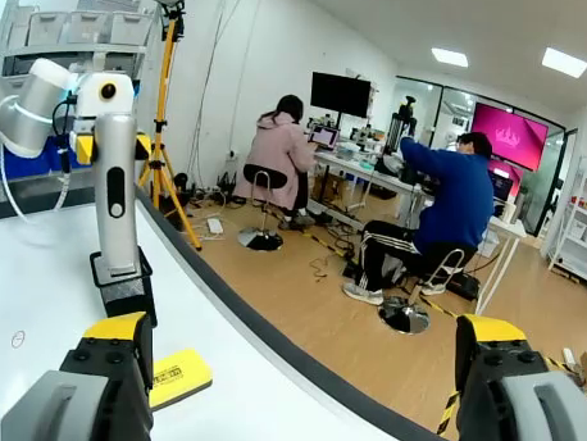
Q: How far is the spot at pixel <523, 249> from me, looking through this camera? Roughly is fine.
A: approx. 121 inches
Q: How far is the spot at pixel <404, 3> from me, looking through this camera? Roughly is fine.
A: approx. 87 inches
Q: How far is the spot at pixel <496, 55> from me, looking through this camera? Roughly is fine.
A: approx. 99 inches
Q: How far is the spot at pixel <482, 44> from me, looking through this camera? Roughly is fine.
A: approx. 94 inches
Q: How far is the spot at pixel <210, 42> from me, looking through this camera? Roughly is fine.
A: approx. 87 inches
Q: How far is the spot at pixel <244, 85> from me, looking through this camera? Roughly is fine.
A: approx. 107 inches
